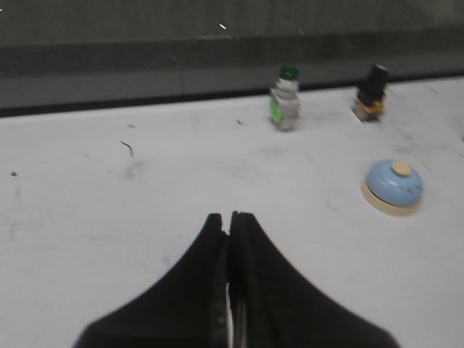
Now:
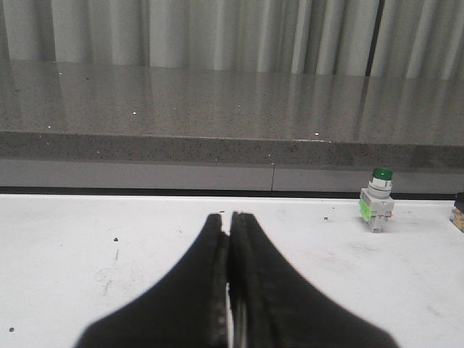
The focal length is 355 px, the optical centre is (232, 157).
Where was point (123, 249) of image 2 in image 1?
[24, 184]
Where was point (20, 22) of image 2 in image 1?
out of view
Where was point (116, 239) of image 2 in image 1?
[13, 173]
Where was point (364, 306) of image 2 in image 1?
[271, 209]
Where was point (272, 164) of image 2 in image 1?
[179, 67]
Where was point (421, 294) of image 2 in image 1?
[321, 190]
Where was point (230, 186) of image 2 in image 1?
[136, 94]
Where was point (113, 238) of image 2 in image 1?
[9, 172]
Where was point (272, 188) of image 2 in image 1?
[183, 92]
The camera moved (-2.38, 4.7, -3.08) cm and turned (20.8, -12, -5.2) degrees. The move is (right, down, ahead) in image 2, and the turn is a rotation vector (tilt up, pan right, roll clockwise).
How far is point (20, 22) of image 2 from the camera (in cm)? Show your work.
Match in image 1: out of view, so can't triangulate
Estimated depth ≈ 98.6 cm
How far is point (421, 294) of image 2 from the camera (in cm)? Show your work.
Match in image 1: (321, 190)
Lens distortion: small
Corrected for the turn = (321, 190) rotated by (-20.8, 12, 5.2) degrees = (412, 355)
Disparity in y = 355 - 294 = 61 px
Pixels from centre = 355 - 157 = 198 px
Depth = (focal length · move down - pixels from centre · move ahead) / disparity = (355 · 4.7 - 198 · (-3.08)) / 61 = (1668.5 - (-609.84)) / 61 = 2278.34 / 61 = 37.3 cm
